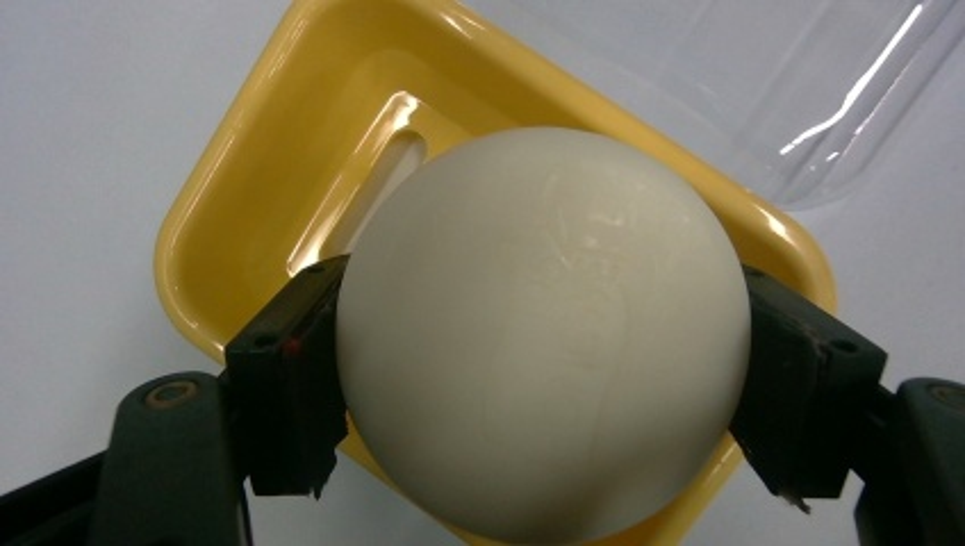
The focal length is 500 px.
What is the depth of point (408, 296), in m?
0.072
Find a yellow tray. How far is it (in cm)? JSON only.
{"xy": [381, 71], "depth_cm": 13.0}
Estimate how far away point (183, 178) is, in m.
0.148
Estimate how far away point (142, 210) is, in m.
0.150
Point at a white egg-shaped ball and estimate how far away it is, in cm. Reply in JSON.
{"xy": [545, 317], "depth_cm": 6.7}
